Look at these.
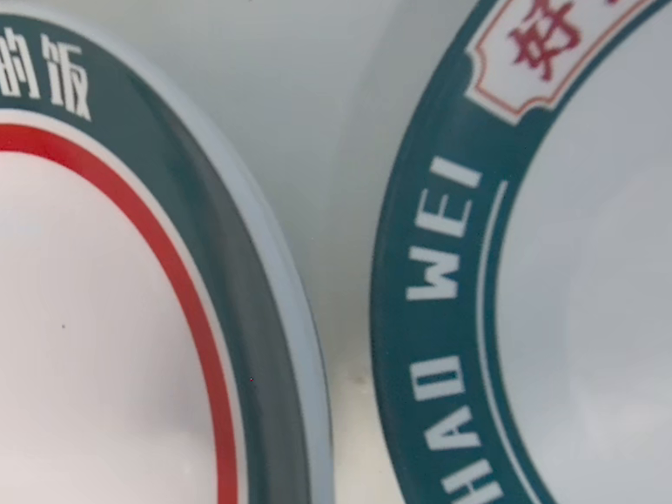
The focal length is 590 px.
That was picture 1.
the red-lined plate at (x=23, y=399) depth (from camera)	14 cm
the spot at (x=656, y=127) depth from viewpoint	14 cm
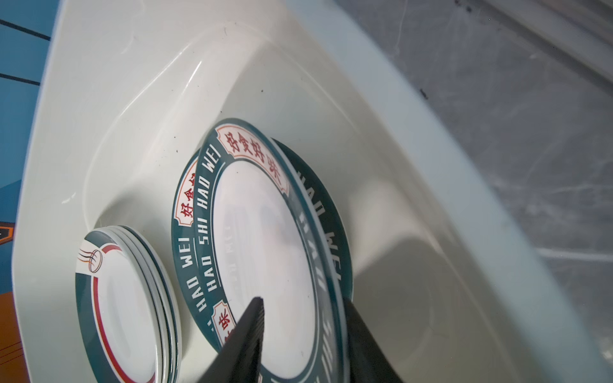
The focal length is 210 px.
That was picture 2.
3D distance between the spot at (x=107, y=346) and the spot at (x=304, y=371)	31 cm
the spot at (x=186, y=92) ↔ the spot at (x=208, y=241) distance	13 cm
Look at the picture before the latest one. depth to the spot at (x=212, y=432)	12 cm
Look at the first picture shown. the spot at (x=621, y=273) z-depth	14 cm
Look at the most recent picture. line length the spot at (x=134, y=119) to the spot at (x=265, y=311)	21 cm
